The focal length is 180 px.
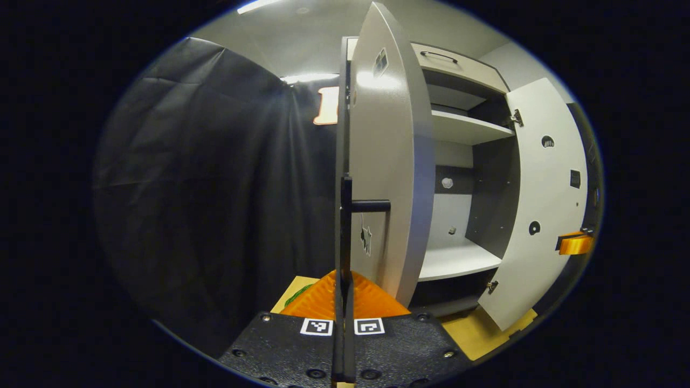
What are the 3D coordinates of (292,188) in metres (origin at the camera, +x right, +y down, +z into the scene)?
(-0.106, -0.020, 0.347)

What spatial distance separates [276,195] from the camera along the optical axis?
32.4 cm

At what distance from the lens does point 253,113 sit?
0.262m

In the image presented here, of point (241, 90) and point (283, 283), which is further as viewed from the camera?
point (283, 283)

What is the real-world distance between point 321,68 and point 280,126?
21.1 centimetres

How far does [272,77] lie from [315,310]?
44.4cm

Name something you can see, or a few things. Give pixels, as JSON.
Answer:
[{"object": "wooden floor", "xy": [485, 334]}]

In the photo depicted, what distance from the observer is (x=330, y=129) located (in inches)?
13.51

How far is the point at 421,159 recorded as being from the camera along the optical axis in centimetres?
7.5

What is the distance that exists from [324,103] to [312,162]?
155mm

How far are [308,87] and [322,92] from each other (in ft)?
0.145

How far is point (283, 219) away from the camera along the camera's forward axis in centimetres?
33.4

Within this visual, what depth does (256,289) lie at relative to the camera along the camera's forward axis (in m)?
0.290

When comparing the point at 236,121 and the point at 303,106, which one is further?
the point at 303,106

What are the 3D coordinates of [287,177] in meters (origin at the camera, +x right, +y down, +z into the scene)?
(-0.116, -0.046, 0.340)

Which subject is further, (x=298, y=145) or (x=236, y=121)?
(x=298, y=145)

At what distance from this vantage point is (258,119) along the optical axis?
0.274 metres

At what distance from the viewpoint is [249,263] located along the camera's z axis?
28.4cm
